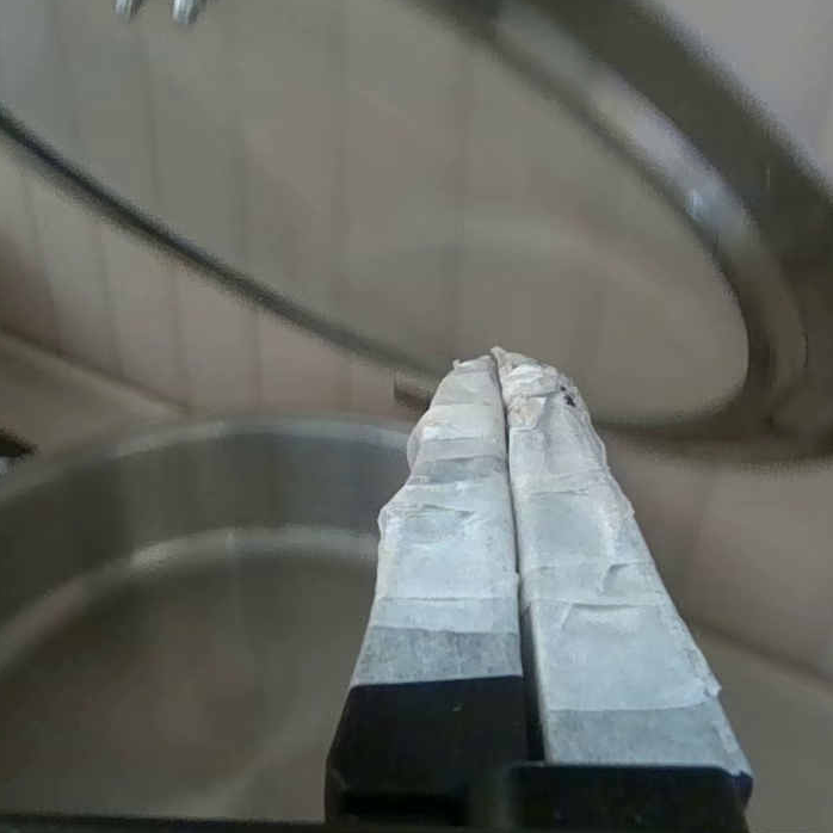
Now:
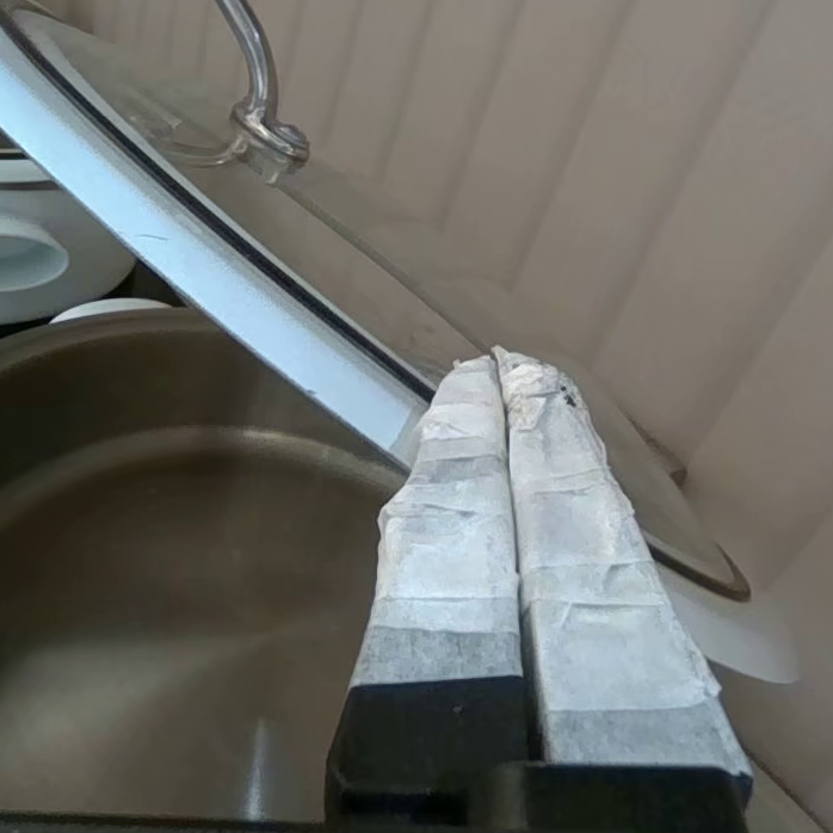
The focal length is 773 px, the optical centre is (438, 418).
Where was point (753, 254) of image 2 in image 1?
[571, 180]
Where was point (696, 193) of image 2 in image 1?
[491, 140]
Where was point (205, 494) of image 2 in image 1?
[123, 643]
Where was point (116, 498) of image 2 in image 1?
[27, 693]
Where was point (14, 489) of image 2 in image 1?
out of view
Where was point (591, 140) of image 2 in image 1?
[366, 121]
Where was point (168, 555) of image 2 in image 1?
[111, 727]
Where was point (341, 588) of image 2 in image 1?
[307, 674]
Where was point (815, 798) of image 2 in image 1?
[826, 662]
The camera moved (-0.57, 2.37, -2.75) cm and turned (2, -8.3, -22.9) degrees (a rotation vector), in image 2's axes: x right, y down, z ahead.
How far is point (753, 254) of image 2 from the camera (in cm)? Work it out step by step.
In image 1: (571, 180)
Lens distortion: small
With the camera's turn undone = (571, 180) rotated by (-2, 8.3, 22.9) degrees = (767, 294)
Parallax in y = 294 − 254 = 40 px
Pixels from centre = 294 − 418 = -124 px
Depth = (focal length × move down − pixels from centre × move ahead) ÷ parallax = (773 × 2.37 − (-124) × (-2.75)) ÷ 40 = (1832.01 − 341) ÷ 40 = 1491.01 ÷ 40 = 37.3 cm
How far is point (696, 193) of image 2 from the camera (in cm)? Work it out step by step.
In image 1: (491, 140)
Lens distortion: small
With the camera's turn undone = (491, 140) rotated by (-2, 8.3, 22.9) degrees = (703, 227)
Parallax in y = 227 − 193 = 34 px
Pixels from centre = 227 − 418 = -191 px
Depth = (focal length × move down − pixels from centre × move ahead) ÷ parallax = (773 × 2.37 − (-191) × (-2.75)) ÷ 34 = (1832.01 − 525.25) ÷ 34 = 1306.76 ÷ 34 = 38.4 cm
